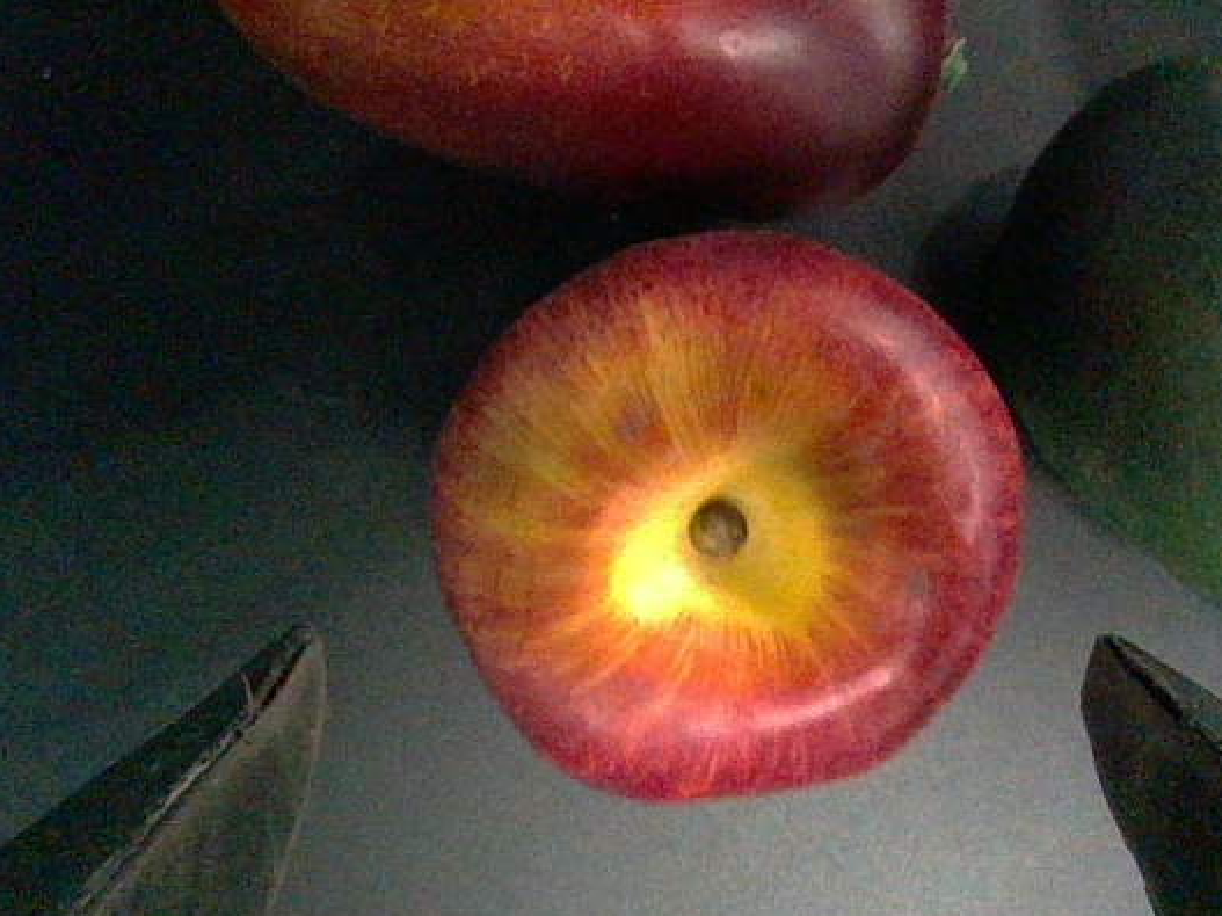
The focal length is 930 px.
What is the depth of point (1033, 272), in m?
0.14
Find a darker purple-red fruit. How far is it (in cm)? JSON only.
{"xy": [583, 17], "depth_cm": 10.0}
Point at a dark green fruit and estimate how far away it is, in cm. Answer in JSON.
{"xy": [1206, 332], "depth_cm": 11.7}
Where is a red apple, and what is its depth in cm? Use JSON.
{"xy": [724, 511], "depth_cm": 10.0}
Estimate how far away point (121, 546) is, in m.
0.16
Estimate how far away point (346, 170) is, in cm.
16.2
